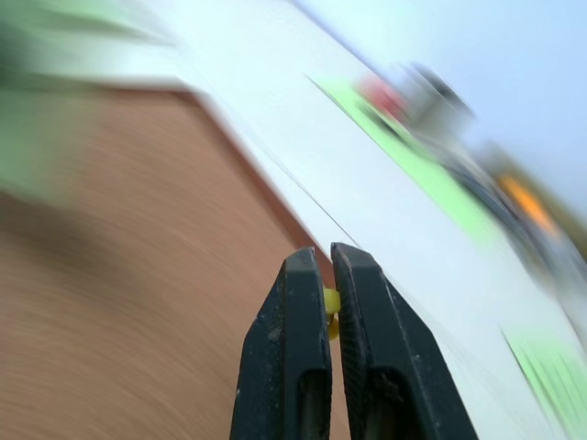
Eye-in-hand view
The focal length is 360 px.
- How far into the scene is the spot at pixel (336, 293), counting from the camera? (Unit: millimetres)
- That's 82 mm.
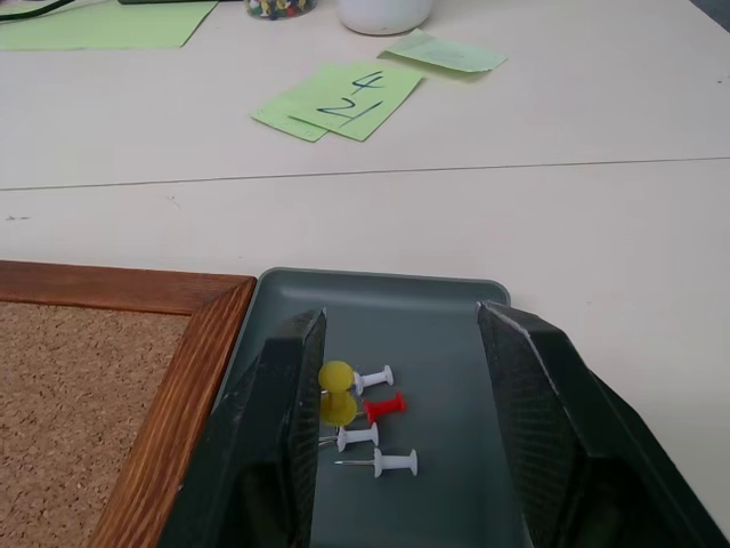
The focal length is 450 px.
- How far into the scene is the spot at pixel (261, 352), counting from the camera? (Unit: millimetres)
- That's 77 mm.
